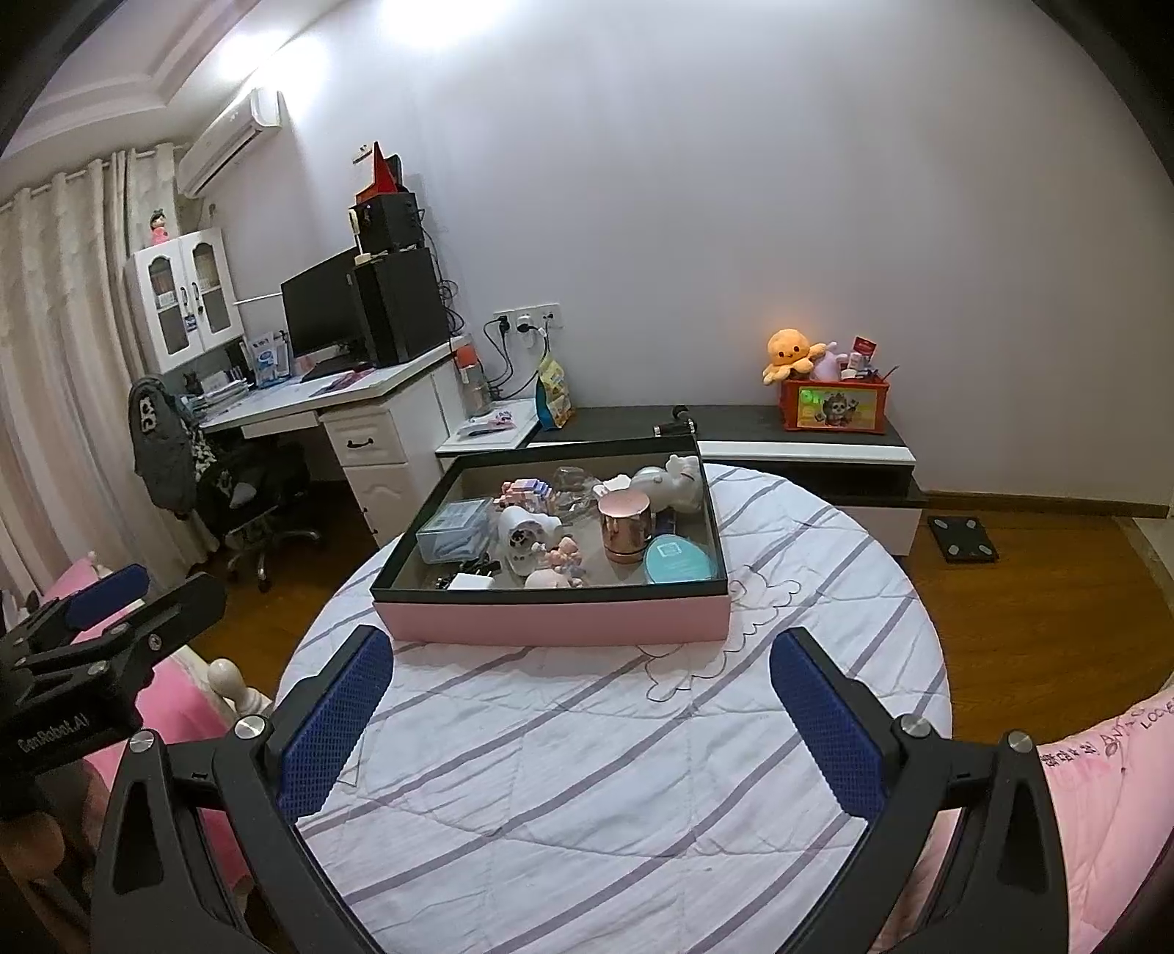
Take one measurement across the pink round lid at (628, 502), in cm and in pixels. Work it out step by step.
Actual size ~ 4.5 cm
Opposite edges: (598, 508), (649, 499)
Apparent size = sqrt((649 - 598)**2 + (508 - 499)**2) = 52 px
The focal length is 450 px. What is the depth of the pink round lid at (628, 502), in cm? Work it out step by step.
Distance = focal length * actual size / apparent size = 450 * 4.5 / 52 = 38.9 cm
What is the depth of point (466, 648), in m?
0.348
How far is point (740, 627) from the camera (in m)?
0.320
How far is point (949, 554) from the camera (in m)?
1.158
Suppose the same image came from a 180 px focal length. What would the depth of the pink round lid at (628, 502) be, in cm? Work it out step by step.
Distance = focal length * actual size / apparent size = 180 * 4.5 / 52 = 15.6 cm
